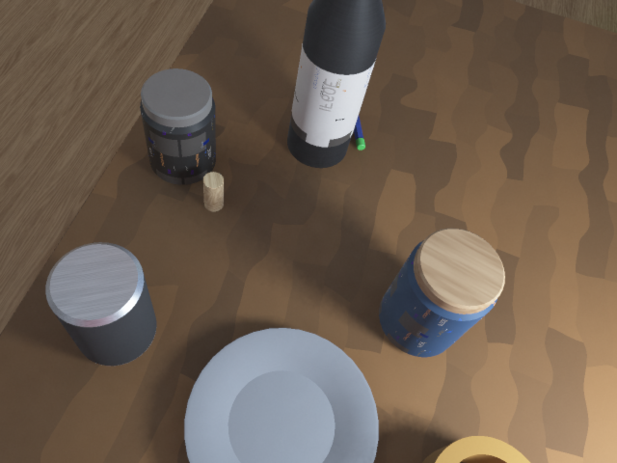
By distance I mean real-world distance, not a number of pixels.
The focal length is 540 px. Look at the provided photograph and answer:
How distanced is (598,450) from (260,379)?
336mm

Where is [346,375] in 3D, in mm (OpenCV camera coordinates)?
(36, 137, 513)

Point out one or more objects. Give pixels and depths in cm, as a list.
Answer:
- cylinder [213, 191]: 56.7 cm
- jar [441, 291]: 44.5 cm
- can [103, 302]: 41.8 cm

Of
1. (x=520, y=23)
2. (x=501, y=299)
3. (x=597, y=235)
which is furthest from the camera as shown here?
(x=520, y=23)

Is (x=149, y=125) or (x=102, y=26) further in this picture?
(x=102, y=26)

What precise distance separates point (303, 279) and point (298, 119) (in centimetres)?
17.9

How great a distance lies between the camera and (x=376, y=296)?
1.890 feet

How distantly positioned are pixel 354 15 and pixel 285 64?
269 mm

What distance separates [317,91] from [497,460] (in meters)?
0.384

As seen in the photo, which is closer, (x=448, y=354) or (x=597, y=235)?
(x=448, y=354)

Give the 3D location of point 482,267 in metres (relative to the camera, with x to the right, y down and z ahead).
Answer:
(0.149, 0.031, 0.463)

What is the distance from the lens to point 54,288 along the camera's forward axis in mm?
418

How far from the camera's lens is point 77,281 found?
424mm

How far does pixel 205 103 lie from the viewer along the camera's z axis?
532 mm

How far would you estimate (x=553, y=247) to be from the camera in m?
0.642

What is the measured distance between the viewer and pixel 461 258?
1.524 ft

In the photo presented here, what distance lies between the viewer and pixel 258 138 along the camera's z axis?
66.3 cm

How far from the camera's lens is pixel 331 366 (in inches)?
20.37
